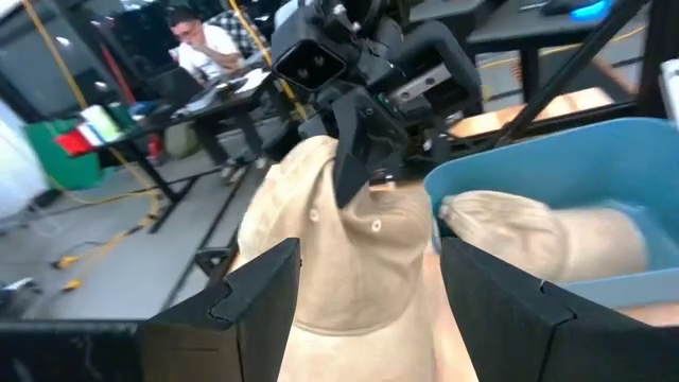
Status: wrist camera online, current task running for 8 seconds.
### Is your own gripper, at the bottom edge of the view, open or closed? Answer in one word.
Open

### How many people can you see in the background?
one person

### What direction, left or right, puts the gripper in line with the tan hat at pixel x=340, y=266? Answer in a sentence.
In this image, the tan hat at pixel x=340, y=266 sits on the gripper's left.

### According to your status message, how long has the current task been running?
8 seconds

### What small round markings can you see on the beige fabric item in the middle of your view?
small metal-like eyelets

